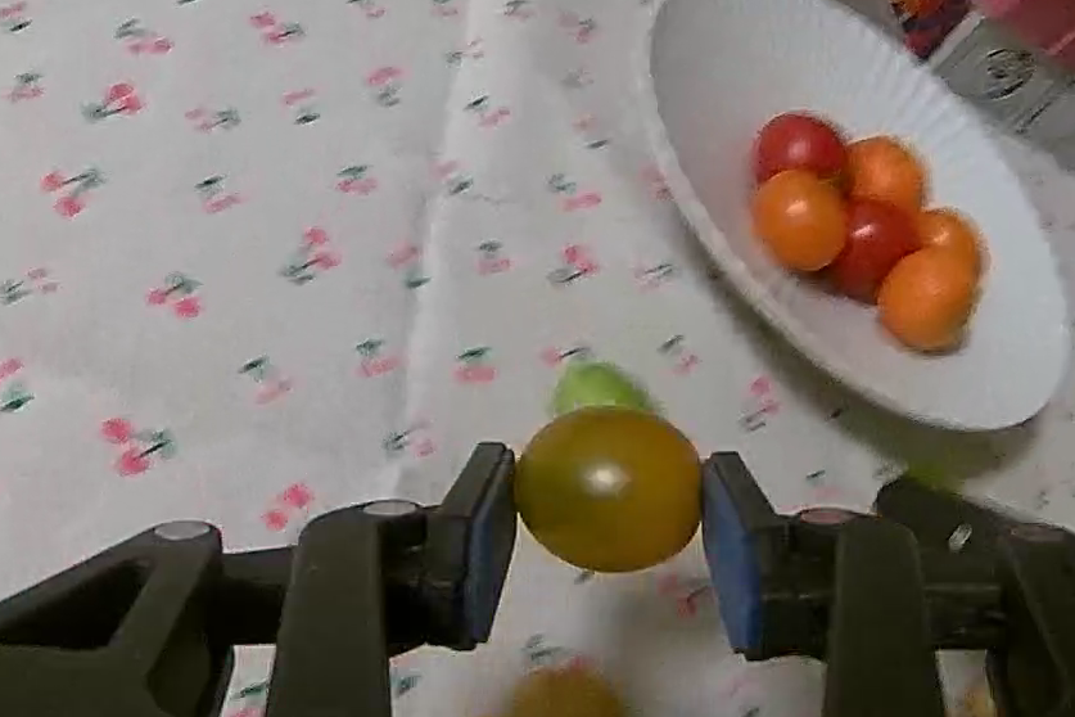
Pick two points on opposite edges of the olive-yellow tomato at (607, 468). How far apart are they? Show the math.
Physical span: about 2.6 cm
Edges: (607, 406), (607, 571)
Apparent span = 571 - 406 = 165 px
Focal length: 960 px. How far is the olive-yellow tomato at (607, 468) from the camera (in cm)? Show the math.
Depth = focal length * physical span / apparent span = 960 * 2.6 / 165 = 15.1 cm
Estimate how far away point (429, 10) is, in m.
0.34
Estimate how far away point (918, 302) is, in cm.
31.8
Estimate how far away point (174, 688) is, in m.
0.07
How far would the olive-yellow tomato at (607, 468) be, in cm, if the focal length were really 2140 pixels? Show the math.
Depth = focal length * physical span / apparent span = 2140 * 2.6 / 165 = 33.7 cm
